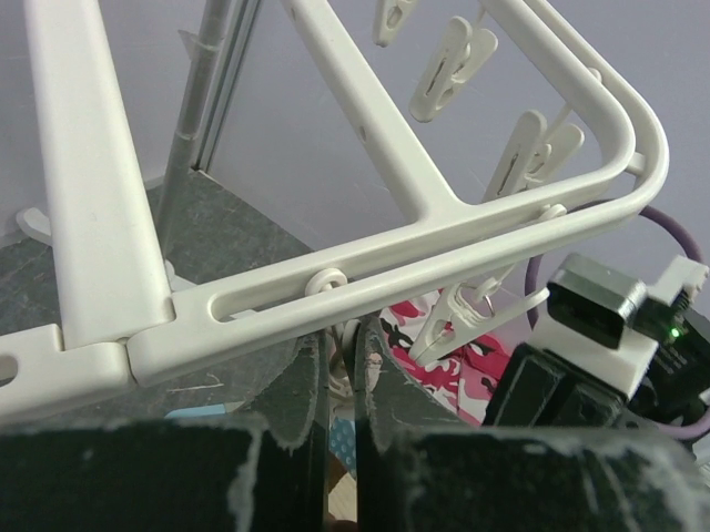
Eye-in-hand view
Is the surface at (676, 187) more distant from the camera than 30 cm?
yep
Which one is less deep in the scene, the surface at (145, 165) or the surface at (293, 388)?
the surface at (293, 388)
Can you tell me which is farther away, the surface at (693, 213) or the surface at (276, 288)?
the surface at (693, 213)
